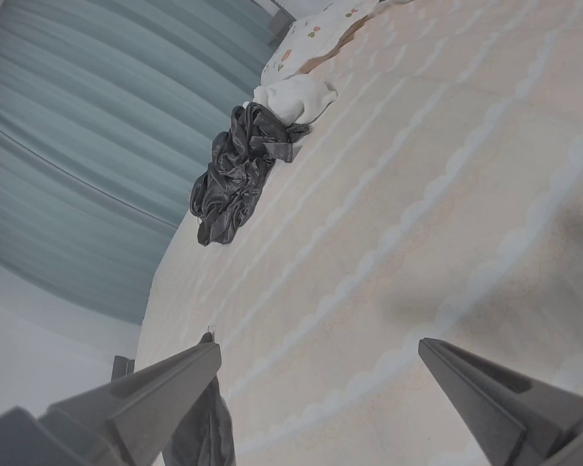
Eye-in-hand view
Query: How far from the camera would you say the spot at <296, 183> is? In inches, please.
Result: 13.2 in.
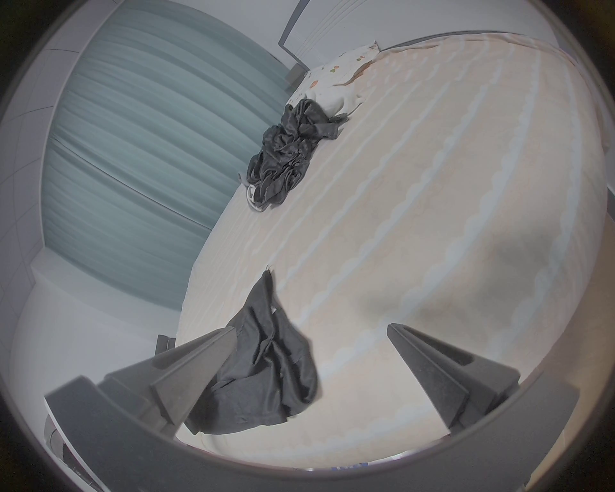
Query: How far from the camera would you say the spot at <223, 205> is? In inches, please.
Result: 60.8 in.
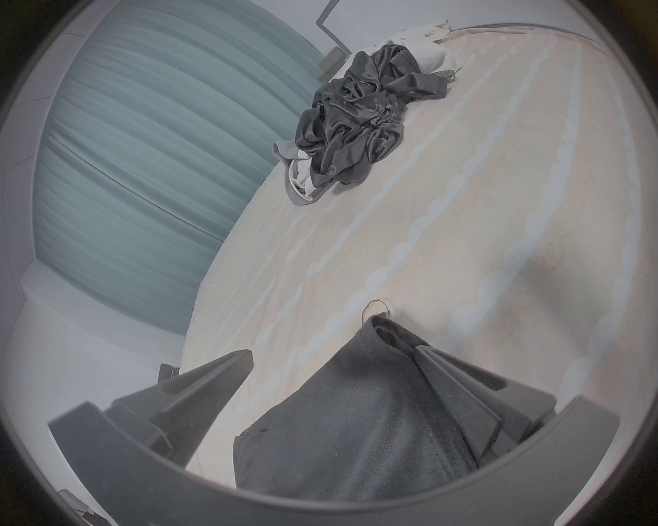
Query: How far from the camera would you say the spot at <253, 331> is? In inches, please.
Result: 10.7 in.
